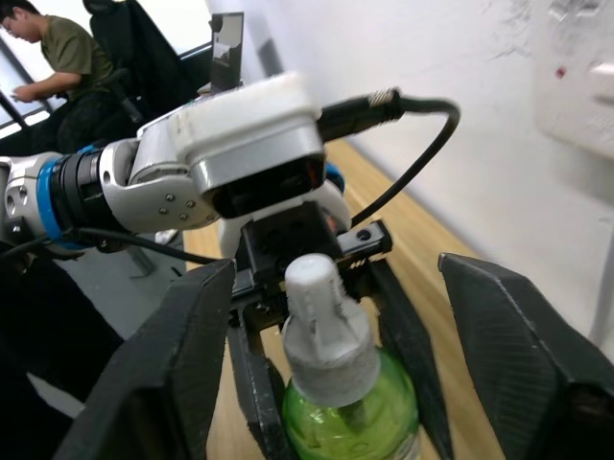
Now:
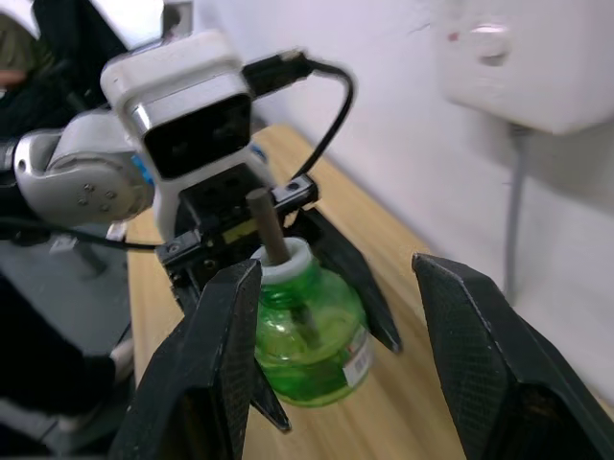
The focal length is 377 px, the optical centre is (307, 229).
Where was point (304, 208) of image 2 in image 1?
moved
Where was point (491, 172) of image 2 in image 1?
[586, 209]
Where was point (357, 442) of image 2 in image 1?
out of view
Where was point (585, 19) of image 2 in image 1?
out of view
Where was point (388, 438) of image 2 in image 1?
out of view
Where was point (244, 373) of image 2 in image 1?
on the gripper
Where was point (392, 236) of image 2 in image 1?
hidden
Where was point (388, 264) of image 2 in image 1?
hidden
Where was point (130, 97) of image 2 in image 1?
moved
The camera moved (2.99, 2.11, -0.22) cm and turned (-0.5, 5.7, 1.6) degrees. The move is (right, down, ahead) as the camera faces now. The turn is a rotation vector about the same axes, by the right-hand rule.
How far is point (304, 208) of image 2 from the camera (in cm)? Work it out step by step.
Match in image 1: it moved, so can't triangulate
Estimated depth ≈ 18.7 cm
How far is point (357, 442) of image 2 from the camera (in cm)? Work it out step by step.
Match in image 1: out of view, so can't triangulate
Estimated depth ≈ 27.1 cm
